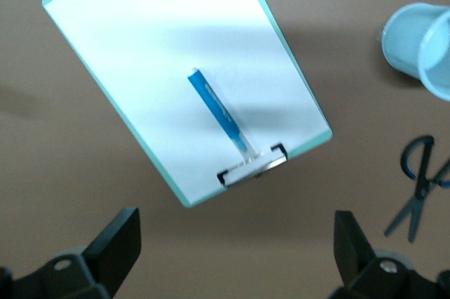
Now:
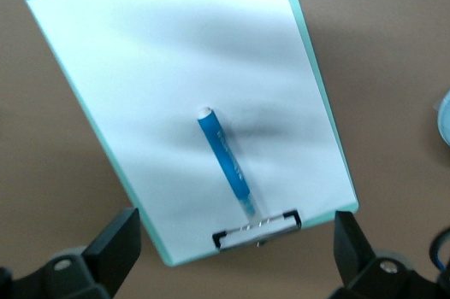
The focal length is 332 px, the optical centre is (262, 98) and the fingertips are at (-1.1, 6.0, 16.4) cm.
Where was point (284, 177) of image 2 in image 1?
[265, 115]
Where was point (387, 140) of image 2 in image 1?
[344, 73]
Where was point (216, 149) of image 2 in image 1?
[206, 99]
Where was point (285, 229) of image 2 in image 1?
[274, 160]
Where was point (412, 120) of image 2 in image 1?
[362, 52]
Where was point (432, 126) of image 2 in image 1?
[379, 54]
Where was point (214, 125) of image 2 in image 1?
[202, 80]
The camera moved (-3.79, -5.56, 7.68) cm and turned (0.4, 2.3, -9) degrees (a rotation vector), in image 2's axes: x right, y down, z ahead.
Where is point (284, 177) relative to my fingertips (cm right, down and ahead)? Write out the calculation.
Same point in image 1: (265, 115)
Lens distortion: small
Corrected for the turn = (265, 115) rotated by (-0.4, -2.3, 9) degrees = (249, 117)
Parallax in y = 117 - 177 = -60 px
Pixels from centre = 117 - 98 = 19 px
Depth = (focal length * move down - pixels from centre * move ahead) / parallax = (332 * (-5.56) - 19 * 7.68) / (-60) = (-1845.92 - 145.92) / (-60) = -1991.84 / (-60) = 33.2 cm
Right of the camera = (x - centre x) * depth / focal length = (284 - 262) * 33.2 / 332 = 2.2 cm
Down from the camera = (y - centre y) * depth / focal length = (177 - 98) * 33.2 / 332 = 7.9 cm
From the fingertips = (right, down, depth) - fingertips = (2.2, 7.9, 33.2) - (-1.1, 6.0, 16.4) = (3.3, 1.9, 16.8) cm
Between the fingers? no
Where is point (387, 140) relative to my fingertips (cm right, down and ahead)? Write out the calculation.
Same point in image 1: (344, 73)
Lens distortion: small
Corrected for the turn = (344, 73) rotated by (-0.4, -2.3, 9) degrees = (333, 88)
Parallax in x = 333 - 387 = -54 px
Pixels from centre = 333 - 262 = 71 px
Depth = (focal length * move right - pixels from centre * move ahead) / parallax = (332 * (-3.79) - 71 * 7.68) / (-54) = (-1258.28 - 545.28) / (-54) = -1803.56 / (-54) = 33.4 cm
Right of the camera = (x - centre x) * depth / focal length = (387 - 262) * 33.4 / 332 = 12.6 cm
Down from the camera = (y - centre y) * depth / focal length = (140 - 98) * 33.4 / 332 = 4.2 cm
From the fingertips = (right, down, depth) - fingertips = (12.6, 4.2, 33.4) - (-1.1, 6.0, 16.4) = (13.7, -1.8, 17.0) cm
Between the fingers? no
